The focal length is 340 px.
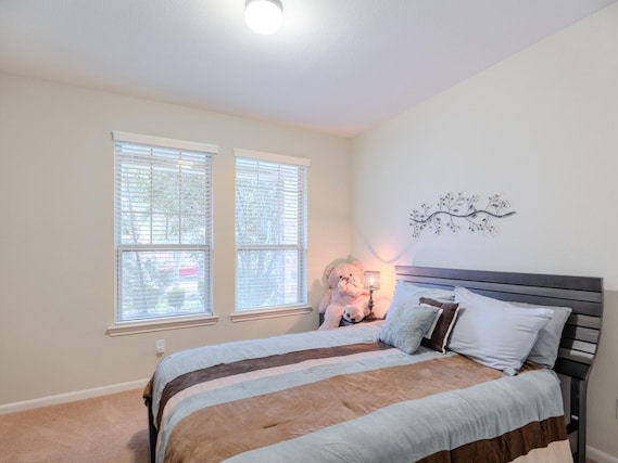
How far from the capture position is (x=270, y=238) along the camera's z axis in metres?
3.80

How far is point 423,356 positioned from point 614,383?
41.4 inches

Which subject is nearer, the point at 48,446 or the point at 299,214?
the point at 48,446

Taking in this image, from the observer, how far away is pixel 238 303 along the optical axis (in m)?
3.58

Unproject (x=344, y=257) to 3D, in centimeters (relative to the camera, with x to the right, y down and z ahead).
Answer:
(45, 32, 425)

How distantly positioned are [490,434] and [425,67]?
7.95 ft

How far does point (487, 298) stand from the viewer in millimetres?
2299

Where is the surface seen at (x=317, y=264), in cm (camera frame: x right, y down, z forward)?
(10, 39, 405)

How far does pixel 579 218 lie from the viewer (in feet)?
6.94

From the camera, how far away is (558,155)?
222cm

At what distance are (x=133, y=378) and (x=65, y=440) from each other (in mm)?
795

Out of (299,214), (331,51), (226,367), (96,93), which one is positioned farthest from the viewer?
(299,214)

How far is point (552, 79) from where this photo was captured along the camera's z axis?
2255 mm

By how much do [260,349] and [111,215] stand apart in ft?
6.09

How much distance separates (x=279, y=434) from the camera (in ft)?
4.20

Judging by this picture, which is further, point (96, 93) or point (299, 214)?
point (299, 214)

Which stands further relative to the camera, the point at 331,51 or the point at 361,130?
the point at 361,130

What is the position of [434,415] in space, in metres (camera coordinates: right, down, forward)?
(0.53, 0.78, 1.44)

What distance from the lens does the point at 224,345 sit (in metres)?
2.30

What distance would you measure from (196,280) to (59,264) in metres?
1.11

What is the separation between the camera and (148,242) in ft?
10.4

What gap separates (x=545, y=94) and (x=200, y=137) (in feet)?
9.45

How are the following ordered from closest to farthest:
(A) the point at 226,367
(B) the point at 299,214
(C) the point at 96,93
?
(A) the point at 226,367 < (C) the point at 96,93 < (B) the point at 299,214
